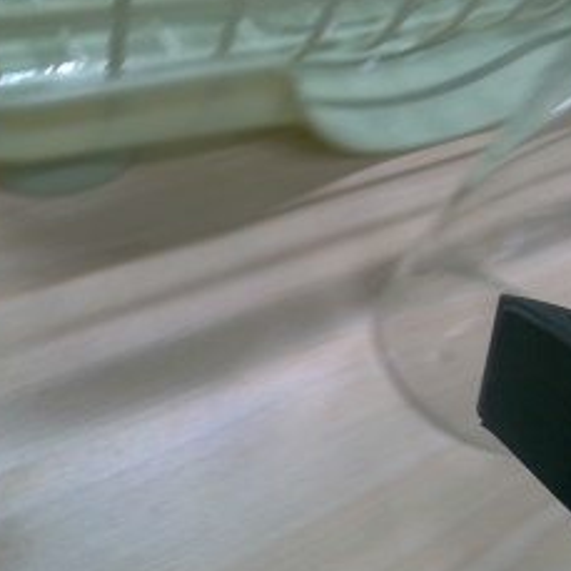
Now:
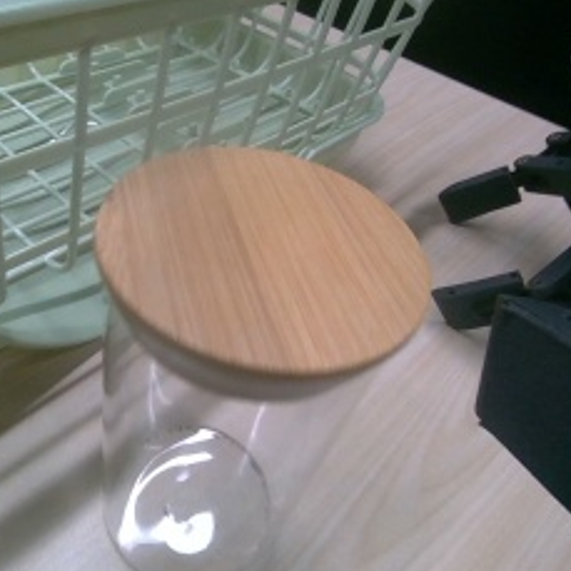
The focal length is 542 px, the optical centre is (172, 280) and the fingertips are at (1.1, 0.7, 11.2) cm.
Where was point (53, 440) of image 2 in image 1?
[314, 245]
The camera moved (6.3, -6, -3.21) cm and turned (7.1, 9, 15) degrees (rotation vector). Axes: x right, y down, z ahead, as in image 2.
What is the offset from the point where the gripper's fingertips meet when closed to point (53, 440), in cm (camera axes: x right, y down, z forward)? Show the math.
In image 1: (314, 245)
Lens distortion: small
With the camera's turn undone = (314, 245) rotated by (-7.1, -9, -15) degrees = (222, 288)
Shift in x = 222 − 53 = 169 px
Pixels from centre = 222 − 172 = 50 px
Depth = (focal length × move right − pixels from centre × move ahead) / shift = (542 × 6.3 − 50 × (-3.21)) / 169 = (3414.6 − (-160.5)) / 169 = 3575.1 / 169 = 21.2 cm
Right of the camera = (x − centre x) × depth / focal length = (53 − 172) × 21.2 / 542 = -4.7 cm
Down from the camera = (y − centre y) × depth / focal length = (440 − 280) × 21.2 / 542 = 6.3 cm
Offset = (right, down, depth) − fingertips = (-4.7, 6.3, 21.2) − (1.1, 0.7, 11.2) = (-5.8, 5.6, 10.0) cm
Is that point where the fingertips would close? no
